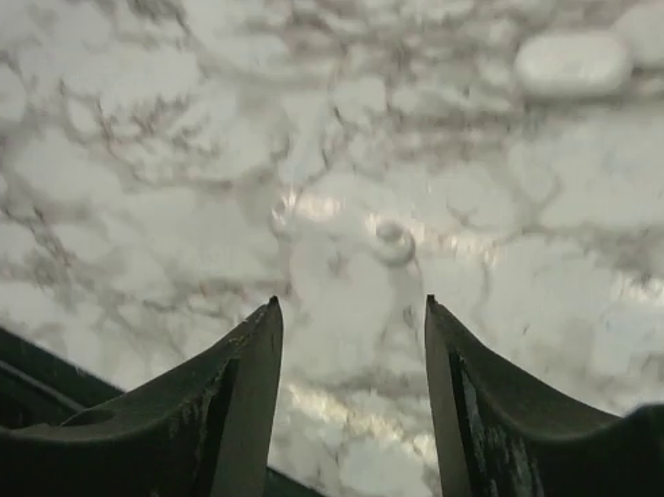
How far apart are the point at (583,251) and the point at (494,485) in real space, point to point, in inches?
10.4 in

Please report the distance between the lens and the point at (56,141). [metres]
0.484 m

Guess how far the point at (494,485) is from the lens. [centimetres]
6.6 cm

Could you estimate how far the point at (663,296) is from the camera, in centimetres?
27.7 cm

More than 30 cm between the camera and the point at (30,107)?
yes

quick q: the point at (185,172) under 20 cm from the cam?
no

